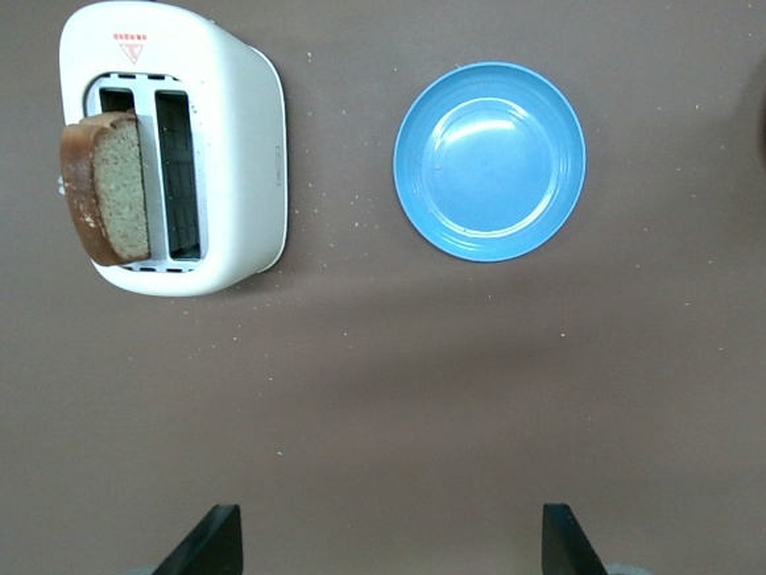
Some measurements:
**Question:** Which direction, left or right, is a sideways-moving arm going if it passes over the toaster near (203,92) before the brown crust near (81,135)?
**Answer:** Left

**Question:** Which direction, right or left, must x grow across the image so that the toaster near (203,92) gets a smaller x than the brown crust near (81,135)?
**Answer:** Left

